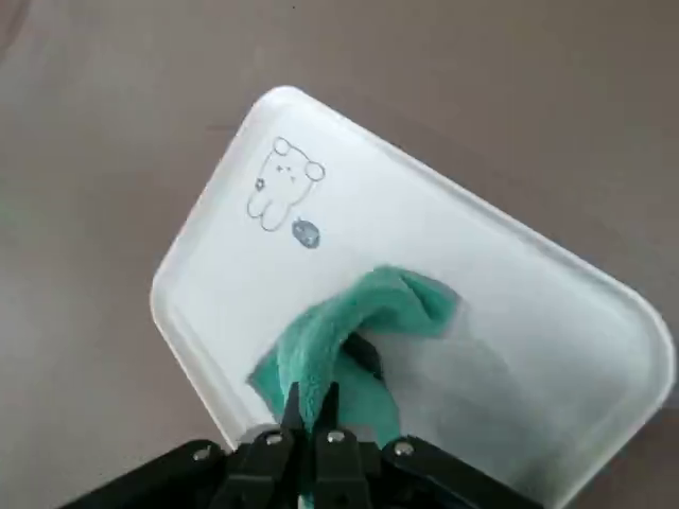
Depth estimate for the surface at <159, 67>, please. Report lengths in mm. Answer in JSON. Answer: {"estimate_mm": 426}
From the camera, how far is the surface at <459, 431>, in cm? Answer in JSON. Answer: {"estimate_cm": 20.1}
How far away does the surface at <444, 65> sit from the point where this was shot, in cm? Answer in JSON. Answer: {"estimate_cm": 24.9}
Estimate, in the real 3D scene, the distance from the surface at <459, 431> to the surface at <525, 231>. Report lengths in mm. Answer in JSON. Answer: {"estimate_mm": 103}
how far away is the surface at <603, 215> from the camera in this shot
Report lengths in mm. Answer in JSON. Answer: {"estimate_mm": 191}
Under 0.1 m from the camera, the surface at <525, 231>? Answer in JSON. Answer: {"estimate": false}
